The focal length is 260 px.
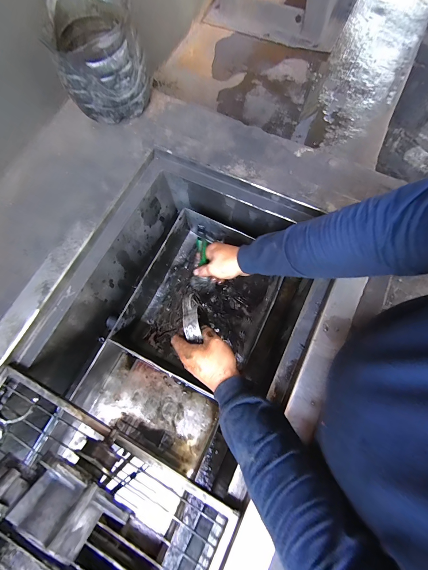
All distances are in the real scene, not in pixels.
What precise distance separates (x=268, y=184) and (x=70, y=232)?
392 millimetres

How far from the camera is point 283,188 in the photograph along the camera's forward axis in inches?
19.83

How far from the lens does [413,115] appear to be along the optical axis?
45.95 inches

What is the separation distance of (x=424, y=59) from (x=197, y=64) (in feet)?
3.076

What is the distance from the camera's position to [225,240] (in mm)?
653

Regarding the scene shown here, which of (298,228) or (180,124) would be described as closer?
(298,228)

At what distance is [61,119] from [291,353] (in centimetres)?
67.5

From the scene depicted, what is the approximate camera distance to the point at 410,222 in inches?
11.22

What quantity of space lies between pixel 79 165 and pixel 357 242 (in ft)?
1.755

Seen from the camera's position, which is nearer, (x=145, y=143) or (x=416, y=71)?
(x=145, y=143)

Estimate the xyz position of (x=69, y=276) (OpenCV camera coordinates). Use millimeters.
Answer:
(-271, -17, 494)

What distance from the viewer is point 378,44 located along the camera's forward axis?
2.517 feet

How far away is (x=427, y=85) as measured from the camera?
3.426ft

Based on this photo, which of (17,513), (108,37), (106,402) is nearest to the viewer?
(17,513)

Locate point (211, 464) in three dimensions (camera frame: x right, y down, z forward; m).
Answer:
(-0.005, 0.371, 0.557)

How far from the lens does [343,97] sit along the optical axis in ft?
2.361

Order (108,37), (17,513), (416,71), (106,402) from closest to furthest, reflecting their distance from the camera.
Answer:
(17,513)
(108,37)
(106,402)
(416,71)

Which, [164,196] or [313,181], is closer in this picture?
[313,181]

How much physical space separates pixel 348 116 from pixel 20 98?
792mm

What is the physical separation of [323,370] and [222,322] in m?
0.265

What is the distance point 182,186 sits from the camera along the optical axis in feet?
1.943

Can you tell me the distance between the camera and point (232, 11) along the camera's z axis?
822mm

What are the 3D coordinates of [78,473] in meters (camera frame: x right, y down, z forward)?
(-0.162, 0.225, 0.323)
